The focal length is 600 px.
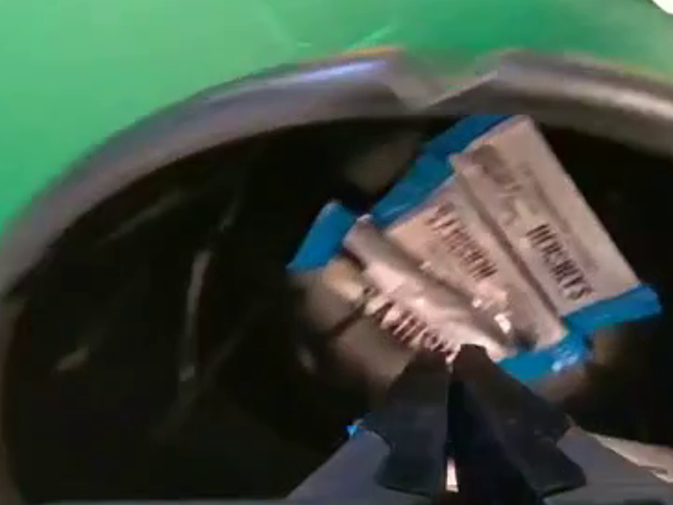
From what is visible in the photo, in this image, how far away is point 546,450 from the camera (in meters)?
0.064

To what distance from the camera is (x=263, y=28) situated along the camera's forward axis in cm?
19.3

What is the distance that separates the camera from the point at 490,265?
7.83 inches

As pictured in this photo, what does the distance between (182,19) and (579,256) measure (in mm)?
149

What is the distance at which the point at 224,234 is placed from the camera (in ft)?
0.609

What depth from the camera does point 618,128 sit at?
0.180 feet

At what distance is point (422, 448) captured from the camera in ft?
0.213

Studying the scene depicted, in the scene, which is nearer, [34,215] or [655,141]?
[655,141]

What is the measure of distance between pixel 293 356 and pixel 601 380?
0.113 m

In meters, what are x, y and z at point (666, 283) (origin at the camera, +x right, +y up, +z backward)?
(0.109, -0.010, -0.187)

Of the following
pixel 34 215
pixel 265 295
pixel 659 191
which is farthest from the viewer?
pixel 265 295

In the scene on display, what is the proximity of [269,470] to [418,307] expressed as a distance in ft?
0.242

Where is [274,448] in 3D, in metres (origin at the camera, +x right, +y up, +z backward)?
(-0.020, -0.064, -0.197)

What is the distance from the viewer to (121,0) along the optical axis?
19.9 centimetres

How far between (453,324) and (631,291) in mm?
61

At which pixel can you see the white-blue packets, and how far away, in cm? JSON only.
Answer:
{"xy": [514, 248], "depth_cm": 19.4}

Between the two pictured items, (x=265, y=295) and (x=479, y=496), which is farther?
(x=265, y=295)

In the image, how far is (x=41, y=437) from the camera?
117 millimetres
